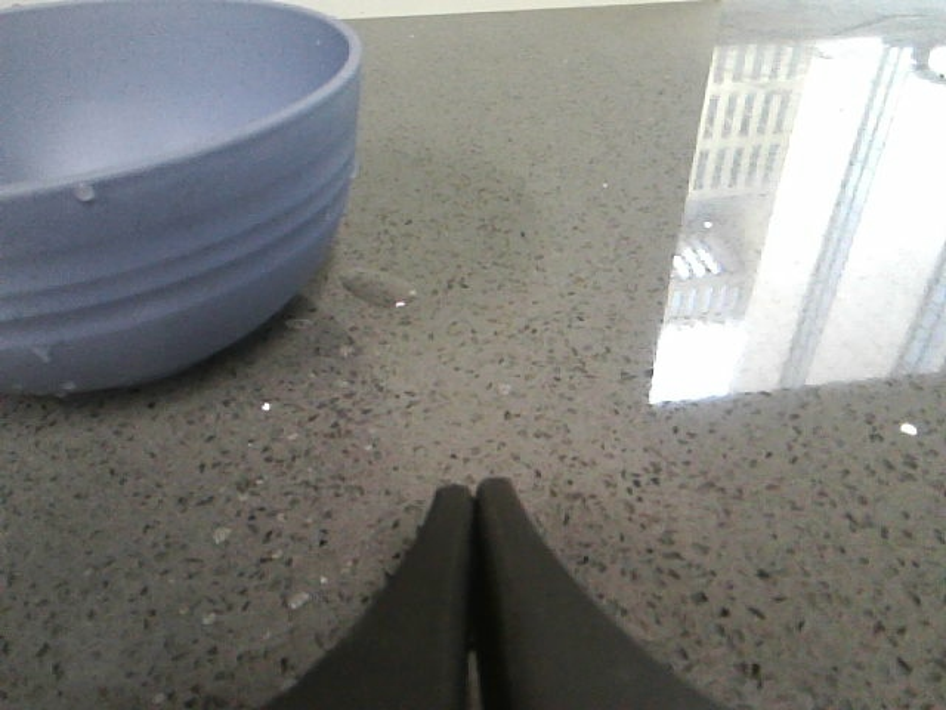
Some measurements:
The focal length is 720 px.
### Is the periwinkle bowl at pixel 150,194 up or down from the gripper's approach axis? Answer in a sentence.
The gripper should go up.

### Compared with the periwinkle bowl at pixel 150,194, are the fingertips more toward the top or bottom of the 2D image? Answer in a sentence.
The fingertips are closer to the bottom edge than the periwinkle bowl at pixel 150,194.

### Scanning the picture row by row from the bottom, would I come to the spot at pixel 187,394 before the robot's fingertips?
No.

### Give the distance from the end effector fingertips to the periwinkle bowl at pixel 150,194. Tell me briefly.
Around 7.8cm to the periwinkle bowl at pixel 150,194.

